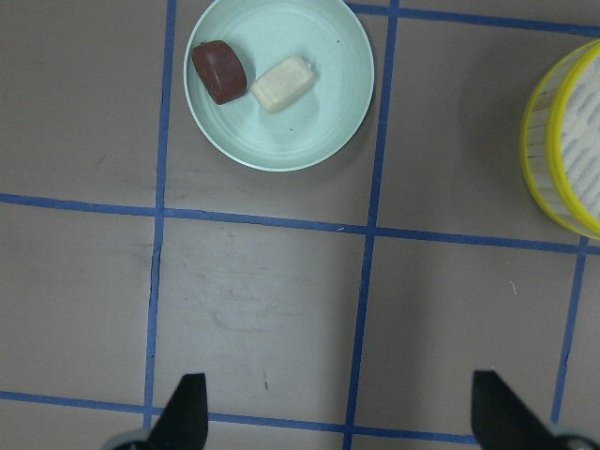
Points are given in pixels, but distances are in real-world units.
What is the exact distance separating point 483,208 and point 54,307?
19.92 inches

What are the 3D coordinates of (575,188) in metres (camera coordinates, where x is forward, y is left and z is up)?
(0.452, -0.283, 0.037)

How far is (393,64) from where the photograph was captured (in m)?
0.47

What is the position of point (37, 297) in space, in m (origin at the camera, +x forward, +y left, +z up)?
(0.505, 0.312, -0.086)

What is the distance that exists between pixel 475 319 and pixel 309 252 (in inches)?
8.11

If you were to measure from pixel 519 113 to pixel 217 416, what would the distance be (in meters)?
0.49

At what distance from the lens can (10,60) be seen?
480mm

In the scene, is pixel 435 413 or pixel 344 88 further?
pixel 435 413

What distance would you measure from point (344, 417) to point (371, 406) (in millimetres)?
35

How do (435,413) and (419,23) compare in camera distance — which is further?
(435,413)

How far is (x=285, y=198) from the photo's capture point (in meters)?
0.49

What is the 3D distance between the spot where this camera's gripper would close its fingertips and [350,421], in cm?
39.6

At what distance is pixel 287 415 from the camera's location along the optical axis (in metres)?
0.51

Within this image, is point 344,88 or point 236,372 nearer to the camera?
point 344,88

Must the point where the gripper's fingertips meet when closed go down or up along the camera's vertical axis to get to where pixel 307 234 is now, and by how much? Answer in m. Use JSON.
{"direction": "up", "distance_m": 0.046}

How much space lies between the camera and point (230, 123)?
479 millimetres

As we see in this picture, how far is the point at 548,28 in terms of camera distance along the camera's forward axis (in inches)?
18.39

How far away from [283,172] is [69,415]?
1.271 ft

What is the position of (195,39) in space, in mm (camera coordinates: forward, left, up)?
(453, 114, 193)

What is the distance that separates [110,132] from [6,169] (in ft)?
0.42

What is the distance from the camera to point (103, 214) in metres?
0.49

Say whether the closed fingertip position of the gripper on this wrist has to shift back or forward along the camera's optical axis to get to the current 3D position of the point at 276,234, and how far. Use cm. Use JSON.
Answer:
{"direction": "forward", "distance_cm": 33.4}

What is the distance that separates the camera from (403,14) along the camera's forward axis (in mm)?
469

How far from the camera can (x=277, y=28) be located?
1.539 ft

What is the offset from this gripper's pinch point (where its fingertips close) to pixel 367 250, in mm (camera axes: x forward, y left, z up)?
(334, -60, 28)
